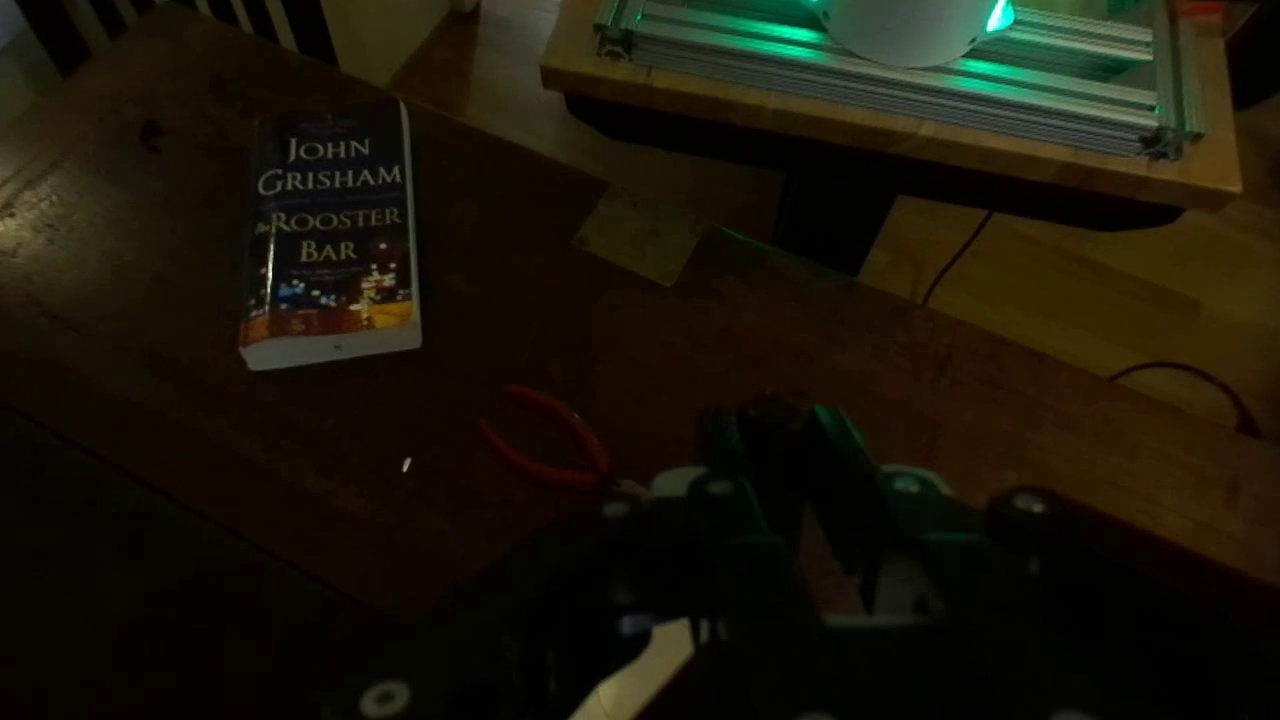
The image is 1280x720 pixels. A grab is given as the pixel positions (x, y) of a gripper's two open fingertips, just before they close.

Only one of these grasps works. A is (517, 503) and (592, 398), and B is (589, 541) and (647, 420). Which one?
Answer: A

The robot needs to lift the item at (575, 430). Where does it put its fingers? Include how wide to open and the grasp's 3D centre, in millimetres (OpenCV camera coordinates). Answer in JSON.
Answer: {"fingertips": [[514, 494], [582, 394]], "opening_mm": 73, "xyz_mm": [-56, 47, 439]}

